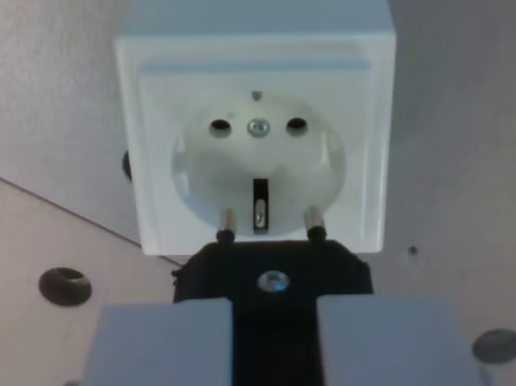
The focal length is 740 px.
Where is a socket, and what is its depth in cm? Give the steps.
Pixel: (258, 66)
Edges: (124, 110), (389, 106)
Span in pixels = sqrt((389 - 124)^2 + (110 - 106)^2) = 265 px
Real span: about 5.9 cm
Depth = focal length * real span / span in pixels = 740 * 5.9 / 265 = 16.5 cm
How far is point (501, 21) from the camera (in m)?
0.200
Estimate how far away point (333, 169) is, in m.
0.173
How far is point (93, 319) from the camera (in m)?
0.256
